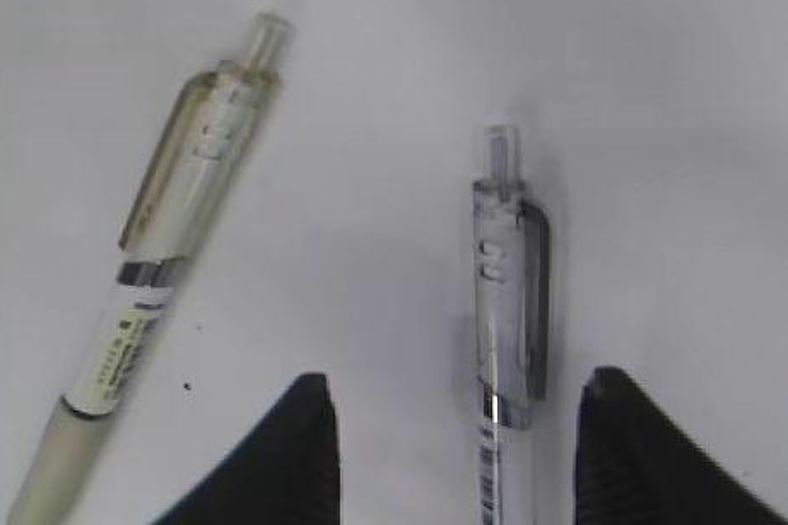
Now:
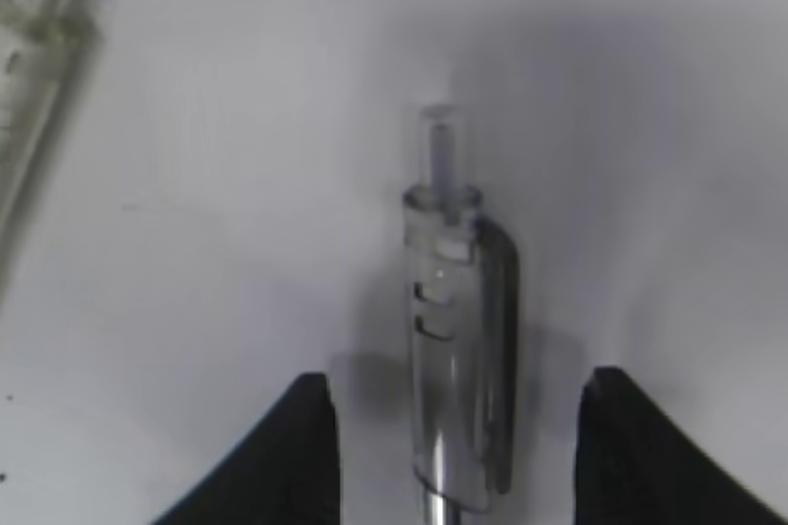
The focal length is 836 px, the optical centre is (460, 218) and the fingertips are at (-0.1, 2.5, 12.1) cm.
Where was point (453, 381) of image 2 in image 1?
[505, 312]
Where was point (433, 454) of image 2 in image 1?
[490, 363]
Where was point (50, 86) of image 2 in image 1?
[251, 112]
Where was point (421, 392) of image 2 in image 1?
[483, 320]
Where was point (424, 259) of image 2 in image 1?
[486, 224]
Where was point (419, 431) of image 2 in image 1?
[482, 349]
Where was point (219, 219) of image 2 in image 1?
[352, 205]
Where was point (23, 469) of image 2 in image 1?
[206, 379]
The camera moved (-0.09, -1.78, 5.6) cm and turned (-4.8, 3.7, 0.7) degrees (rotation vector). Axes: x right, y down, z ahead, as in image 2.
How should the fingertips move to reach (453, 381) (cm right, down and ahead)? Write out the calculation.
Match in image 1: (505, 312)
Lens distortion: small
With the camera's turn undone = (505, 312) rotated by (4.8, -3.7, -0.7) degrees = (452, 241)
Disparity in y = 241 − 381 = -140 px
Pixels from centre = 241 − 218 = 23 px
Depth = (focal length × move down − pixels from centre × move ahead) ÷ disparity = (836 × (-1.78) − 23 × 5.6) ÷ (-140) = (-1488.08 − 128.8) ÷ (-140) = -1616.88 ÷ (-140) = 11.5 cm
Right of the camera = (x − centre x) × depth ÷ focal length = (453 − 460) × 11.5 ÷ 836 = -0.1 cm
Down from the camera = (y − centre y) × depth ÷ focal length = (381 − 218) × 11.5 ÷ 836 = 2.2 cm
From the fingertips = (right, down, depth) − fingertips = (-0.1, 2.2, 11.5) − (-0.1, 2.5, 12.1) = (0.0, -0.3, -0.6) cm
Between the fingers? yes
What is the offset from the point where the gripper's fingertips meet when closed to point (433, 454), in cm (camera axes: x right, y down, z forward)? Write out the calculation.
Match in image 1: (490, 363)
Lens distortion: small
With the camera's turn undone = (490, 363) rotated by (4.8, -3.7, -0.7) degrees = (437, 292)
Disparity in y = 292 − 454 = -162 px
Pixels from centre = 292 − 218 = 74 px
Depth = (focal length × move down − pixels from centre × move ahead) ÷ disparity = (836 × (-1.78) − 74 × 5.6) ÷ (-162) = (-1488.08 − 414.4) ÷ (-162) = -1902.48 ÷ (-162) = 11.7 cm
Right of the camera = (x − centre x) × depth ÷ focal length = (433 − 460) × 11.7 ÷ 836 = -0.4 cm
Down from the camera = (y − centre y) × depth ÷ focal length = (454 − 218) × 11.7 ÷ 836 = 3.3 cm
From the fingertips = (right, down, depth) − fingertips = (-0.4, 3.3, 11.7) − (-0.1, 2.5, 12.1) = (-0.3, 0.8, -0.4) cm
Between the fingers? yes
